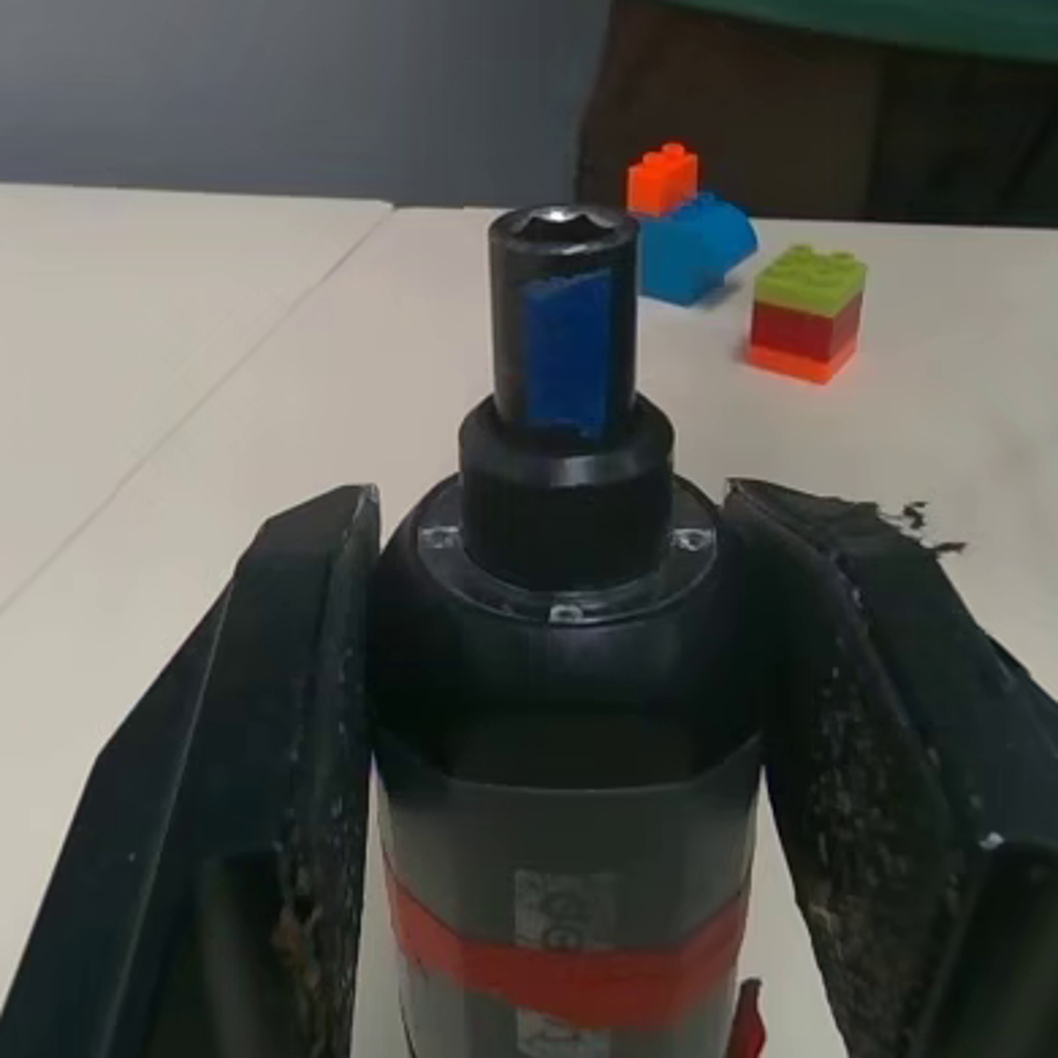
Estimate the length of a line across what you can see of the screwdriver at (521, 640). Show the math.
True span ≈ 2.9 cm
Opposite edges: (378, 644), (755, 635)
Span in pixels = √((755 - 378)² + (644 - 635)²) = 377 px
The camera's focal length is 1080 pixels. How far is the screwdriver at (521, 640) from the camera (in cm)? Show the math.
Depth = focal length · true span / span in pixels = 1080 · 2.9 / 377 = 8.3 cm
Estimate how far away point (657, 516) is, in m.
0.080
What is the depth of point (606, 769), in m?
0.078
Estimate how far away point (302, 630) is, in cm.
7.1
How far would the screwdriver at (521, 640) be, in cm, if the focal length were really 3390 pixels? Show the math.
Depth = focal length · true span / span in pixels = 3390 · 2.9 / 377 = 26.1 cm
